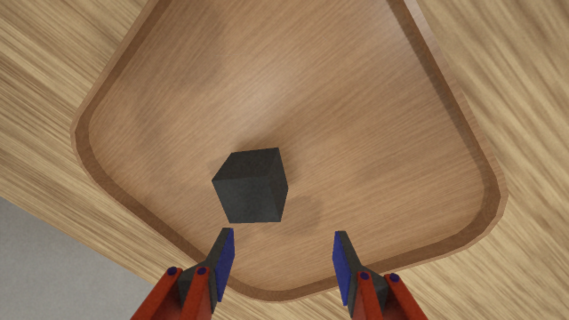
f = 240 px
how much further is the spot at pixel x=35, y=126 than the tray at x=327, y=118 from the cam 5.6 centimeters.
Give me the depth of the cube at x=252, y=186. 17.1 centimeters.
Find the real distance, not the image one, between the tray at x=327, y=118 and the cube at x=252, y=186. 7.6 centimeters.
The spot at pixel x=278, y=108 from the spot at pixel x=531, y=13, distance? 15.8 centimeters.
between the spot at pixel x=212, y=2 and the spot at pixel x=423, y=236 which is further from camera The spot at pixel x=423, y=236.
